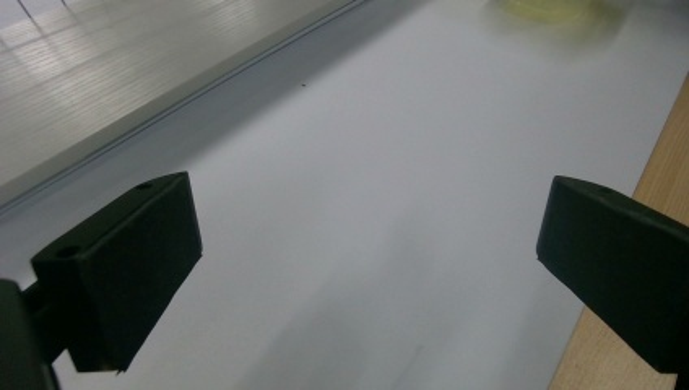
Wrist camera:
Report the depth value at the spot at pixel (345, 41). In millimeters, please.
269 mm

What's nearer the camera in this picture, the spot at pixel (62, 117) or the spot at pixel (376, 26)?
The spot at pixel (62, 117)

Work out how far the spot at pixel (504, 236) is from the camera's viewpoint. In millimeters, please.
169 mm

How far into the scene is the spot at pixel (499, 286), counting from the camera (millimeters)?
153 mm

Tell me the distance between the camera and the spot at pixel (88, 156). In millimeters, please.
188 mm

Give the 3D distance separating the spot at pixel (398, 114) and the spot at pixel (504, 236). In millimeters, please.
97 mm

